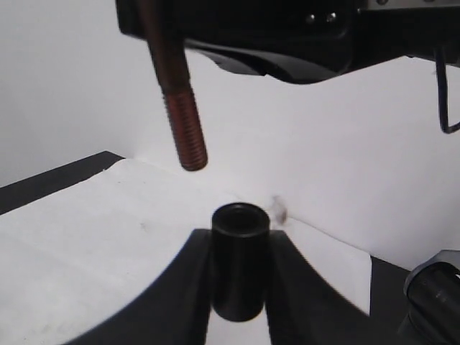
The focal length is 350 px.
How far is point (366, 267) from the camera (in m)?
0.690
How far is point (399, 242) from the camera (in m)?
0.701
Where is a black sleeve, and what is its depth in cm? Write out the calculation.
Location: (241, 262)
Edge pixels: (241, 203), (241, 321)
Size in pixels = 321 − 203 = 118 px
True size ≈ 3.6 cm
Distance = focal length × true size / size in pixels = 350 × 3.6 / 118 = 10.7 cm
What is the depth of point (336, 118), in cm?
65.4
